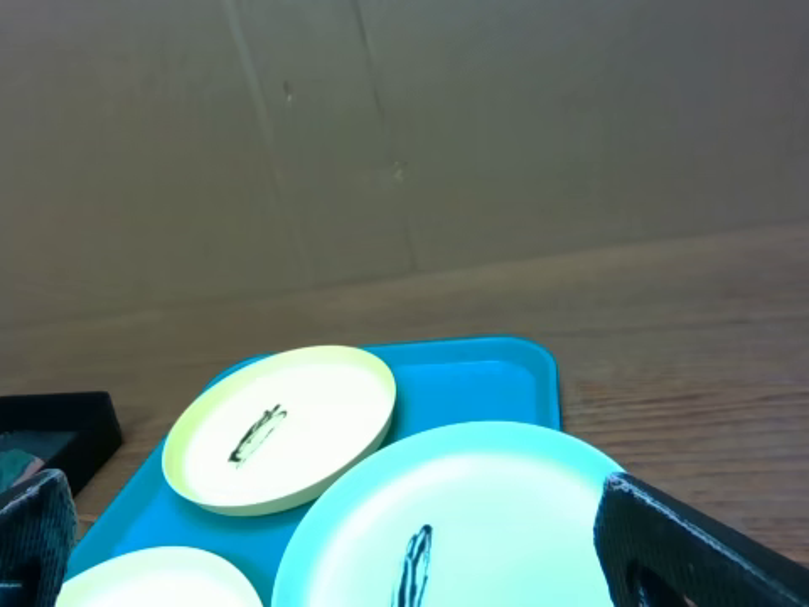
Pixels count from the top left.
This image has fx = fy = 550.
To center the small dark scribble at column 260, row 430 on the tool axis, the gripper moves 2 in to the left and 8 in down.
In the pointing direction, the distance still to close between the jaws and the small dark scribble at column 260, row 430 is 11 in.
